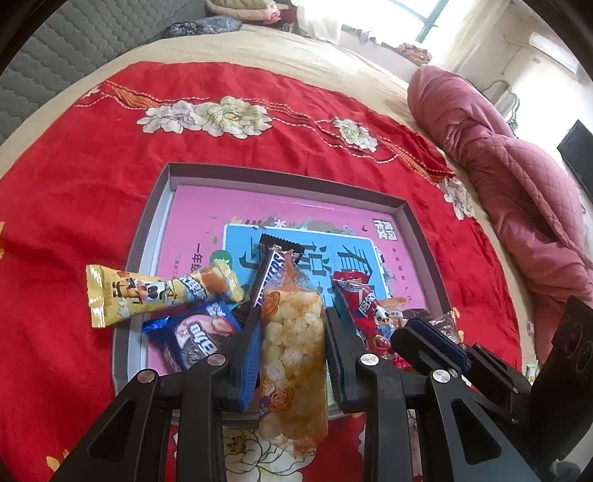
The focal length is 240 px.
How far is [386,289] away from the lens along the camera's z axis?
24.0 centimetres

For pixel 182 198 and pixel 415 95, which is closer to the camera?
pixel 182 198

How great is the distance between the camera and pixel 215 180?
239 millimetres

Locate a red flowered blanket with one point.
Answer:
(88,174)

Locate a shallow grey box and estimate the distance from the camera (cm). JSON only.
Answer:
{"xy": [154, 217], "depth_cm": 19.0}

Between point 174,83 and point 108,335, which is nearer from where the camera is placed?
point 108,335

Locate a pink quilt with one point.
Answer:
[494, 163]

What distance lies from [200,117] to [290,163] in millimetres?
163

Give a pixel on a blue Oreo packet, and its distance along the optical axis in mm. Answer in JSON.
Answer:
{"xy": [196, 332], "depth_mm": 137}

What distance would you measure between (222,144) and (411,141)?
15.14 inches

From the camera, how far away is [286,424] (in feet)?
0.296

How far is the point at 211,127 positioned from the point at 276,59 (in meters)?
0.538

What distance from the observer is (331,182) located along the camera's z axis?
26.7 centimetres

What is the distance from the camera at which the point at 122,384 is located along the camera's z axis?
0.099 meters

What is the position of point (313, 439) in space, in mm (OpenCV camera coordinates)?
(8, 99, 89)

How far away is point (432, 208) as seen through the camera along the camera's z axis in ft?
1.192

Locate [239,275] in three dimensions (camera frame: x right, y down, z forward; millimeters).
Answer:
(-49, 29, 199)

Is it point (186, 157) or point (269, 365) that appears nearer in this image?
point (269, 365)

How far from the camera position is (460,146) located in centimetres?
56.5

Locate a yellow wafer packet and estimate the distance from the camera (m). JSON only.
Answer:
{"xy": [146, 294], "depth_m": 0.129}

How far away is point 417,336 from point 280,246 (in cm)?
13.6

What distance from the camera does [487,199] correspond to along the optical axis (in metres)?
0.525
